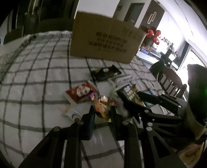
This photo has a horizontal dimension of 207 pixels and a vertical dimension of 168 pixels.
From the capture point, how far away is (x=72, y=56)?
234 mm

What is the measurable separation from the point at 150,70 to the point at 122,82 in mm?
372

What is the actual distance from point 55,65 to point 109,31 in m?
0.181

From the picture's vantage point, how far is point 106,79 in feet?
0.674

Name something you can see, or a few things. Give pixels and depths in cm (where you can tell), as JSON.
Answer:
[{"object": "checked tablecloth", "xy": [38, 77], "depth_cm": 14.6}, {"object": "cardboard box", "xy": [103, 38], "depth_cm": 20.0}, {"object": "small orange snack bag", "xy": [101, 107], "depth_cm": 10.8}, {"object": "window", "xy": [191, 60]}]

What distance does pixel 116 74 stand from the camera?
0.223m

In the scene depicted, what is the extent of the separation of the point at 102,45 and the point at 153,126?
0.237 m

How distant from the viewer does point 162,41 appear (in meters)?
1.930

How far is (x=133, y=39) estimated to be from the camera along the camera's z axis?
0.211 metres

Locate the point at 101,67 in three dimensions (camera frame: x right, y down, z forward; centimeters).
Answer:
(-0.3, -6.3, 23.7)

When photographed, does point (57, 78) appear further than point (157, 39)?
No

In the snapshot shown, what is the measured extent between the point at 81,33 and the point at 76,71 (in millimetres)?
110

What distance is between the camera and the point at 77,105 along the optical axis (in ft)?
0.456

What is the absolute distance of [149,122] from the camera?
0.088 metres

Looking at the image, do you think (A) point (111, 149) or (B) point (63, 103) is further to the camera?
(B) point (63, 103)

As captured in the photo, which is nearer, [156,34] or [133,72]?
[133,72]

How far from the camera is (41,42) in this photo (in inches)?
10.08

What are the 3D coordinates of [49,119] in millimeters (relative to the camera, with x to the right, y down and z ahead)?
(-89, 54, 105)
